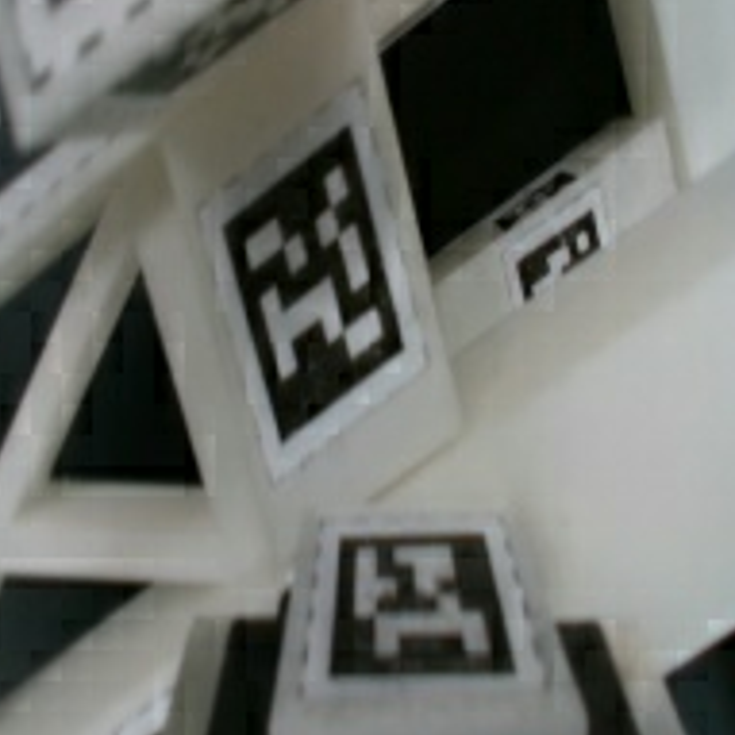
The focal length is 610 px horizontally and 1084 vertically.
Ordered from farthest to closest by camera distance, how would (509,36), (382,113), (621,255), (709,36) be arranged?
(509,36) > (709,36) > (621,255) > (382,113)

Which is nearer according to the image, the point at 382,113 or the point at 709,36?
the point at 382,113

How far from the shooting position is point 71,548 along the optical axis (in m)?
0.10

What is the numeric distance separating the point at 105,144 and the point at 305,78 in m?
0.03

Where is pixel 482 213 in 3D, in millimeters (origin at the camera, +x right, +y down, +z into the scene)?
(33, -25, 174)

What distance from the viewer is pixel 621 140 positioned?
0.494ft

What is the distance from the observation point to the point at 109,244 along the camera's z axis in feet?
0.30

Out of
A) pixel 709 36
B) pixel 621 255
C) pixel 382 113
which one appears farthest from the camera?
pixel 709 36

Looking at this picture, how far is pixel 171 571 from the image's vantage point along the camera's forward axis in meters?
0.10

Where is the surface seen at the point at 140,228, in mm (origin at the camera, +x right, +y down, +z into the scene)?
(-34, -12, 91)

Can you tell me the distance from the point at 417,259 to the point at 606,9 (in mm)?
114

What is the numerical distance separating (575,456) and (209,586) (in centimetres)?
5.8

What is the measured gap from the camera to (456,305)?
0.15 meters

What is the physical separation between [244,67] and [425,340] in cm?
3.2

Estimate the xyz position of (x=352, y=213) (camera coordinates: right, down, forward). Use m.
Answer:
(-0.002, -0.012, 0.082)

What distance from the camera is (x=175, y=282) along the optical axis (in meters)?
0.09

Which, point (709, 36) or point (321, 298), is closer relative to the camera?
point (321, 298)

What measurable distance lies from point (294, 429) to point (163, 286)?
0.080 feet

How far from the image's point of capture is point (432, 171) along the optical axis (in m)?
0.17

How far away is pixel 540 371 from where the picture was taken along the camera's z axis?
0.09 metres

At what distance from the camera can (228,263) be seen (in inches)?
3.28

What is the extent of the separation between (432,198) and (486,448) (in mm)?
97
